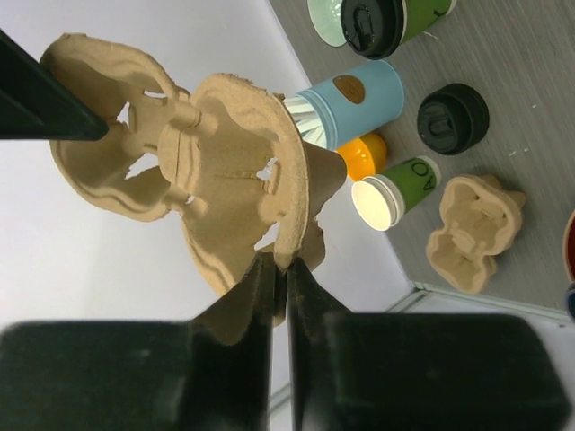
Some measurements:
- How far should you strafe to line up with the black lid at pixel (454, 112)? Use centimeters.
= right: 21.2
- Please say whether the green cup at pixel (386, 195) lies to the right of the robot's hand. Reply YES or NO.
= YES.
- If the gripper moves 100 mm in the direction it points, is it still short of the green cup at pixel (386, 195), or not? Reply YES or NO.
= YES.
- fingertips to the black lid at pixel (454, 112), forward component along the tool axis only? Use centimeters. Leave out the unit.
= 29.6
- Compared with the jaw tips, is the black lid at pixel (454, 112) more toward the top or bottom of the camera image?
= Top.
